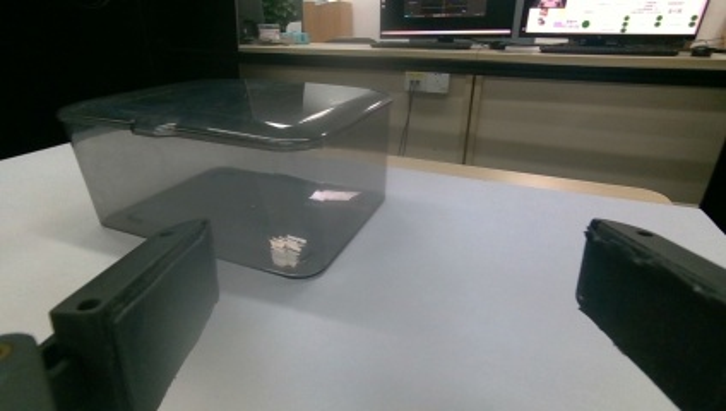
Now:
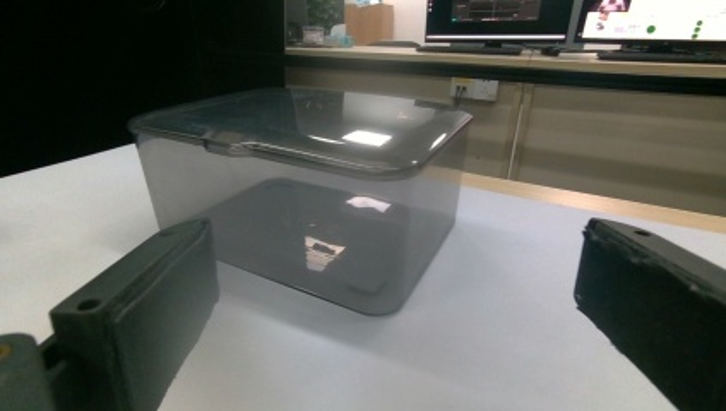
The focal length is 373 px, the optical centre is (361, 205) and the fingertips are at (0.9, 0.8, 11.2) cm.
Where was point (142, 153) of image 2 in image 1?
[75, 143]
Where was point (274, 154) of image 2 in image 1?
[195, 133]
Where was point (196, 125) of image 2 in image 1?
[124, 111]
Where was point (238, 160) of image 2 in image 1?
[164, 142]
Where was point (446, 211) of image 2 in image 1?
[372, 187]
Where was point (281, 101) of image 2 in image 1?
[213, 89]
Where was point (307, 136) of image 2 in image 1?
[227, 116]
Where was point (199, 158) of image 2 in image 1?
[130, 144]
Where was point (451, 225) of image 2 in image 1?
[380, 200]
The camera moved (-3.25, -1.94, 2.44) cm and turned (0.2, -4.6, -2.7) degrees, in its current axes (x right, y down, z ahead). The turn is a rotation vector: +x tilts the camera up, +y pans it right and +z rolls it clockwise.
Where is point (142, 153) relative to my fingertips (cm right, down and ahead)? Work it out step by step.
Same point in image 1: (75, 143)
Lens distortion: small, but the shift is too small to rely on once the turn is undone
Depth ≈ 28.0 cm
Right of the camera ≈ -16.6 cm
Down from the camera ≈ -4.0 cm
Offset = (right, down, depth) - fingertips = (-16.6, -4.0, 28.0) - (0.9, 0.8, 11.2) = (-17.5, -4.8, 16.8) cm
Would the fingertips close on that exact spot? no
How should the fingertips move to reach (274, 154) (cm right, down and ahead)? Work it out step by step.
Same point in image 1: (195, 133)
Lens distortion: small
Without the rotation = (195, 133) rotated by (-0.2, 4.6, 2.7) degrees = (233, 130)
Disparity in x = 233 - 274 = -41 px
Pixels from centre = 233 - 361 = -128 px
Depth = (focal length · move right - pixels from centre · move ahead) / disparity = (373 · (-3.25) - (-128) · 2.44) / (-41) = (-1212.25 - (-312.32)) / (-41) = -899.93 / (-41) = 21.9 cm
Right of the camera = (x - centre x) · depth / focal length = (274 - 361) · 21.9 / 373 = -5.1 cm
Down from the camera = (y - centre y) · depth / focal length = (154 - 205) · 21.9 / 373 = -3.0 cm
Offset = (right, down, depth) - fingertips = (-5.1, -3.0, 21.9) - (0.9, 0.8, 11.2) = (-6.0, -3.8, 10.7) cm
Would the fingertips close on that exact spot? no
